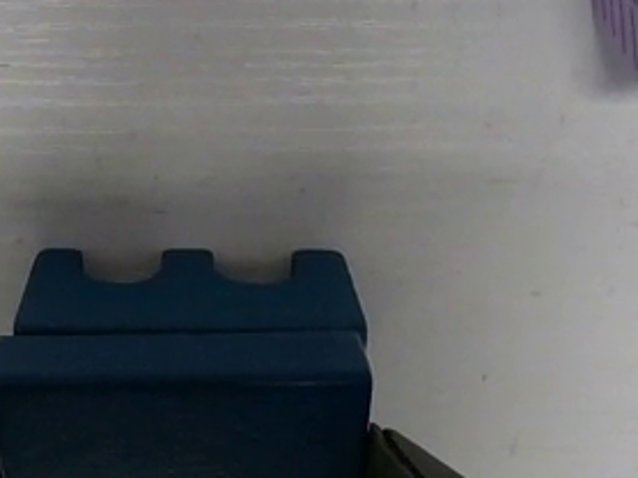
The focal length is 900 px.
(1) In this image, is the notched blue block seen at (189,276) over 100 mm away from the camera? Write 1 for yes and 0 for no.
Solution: 1
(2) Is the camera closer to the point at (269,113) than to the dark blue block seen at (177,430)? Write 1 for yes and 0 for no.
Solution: 0
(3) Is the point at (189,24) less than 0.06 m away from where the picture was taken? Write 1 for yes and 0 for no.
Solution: 0
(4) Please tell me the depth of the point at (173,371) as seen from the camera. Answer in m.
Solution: 0.136
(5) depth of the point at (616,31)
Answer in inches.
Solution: 6.1
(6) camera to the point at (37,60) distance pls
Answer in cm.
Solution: 15.3
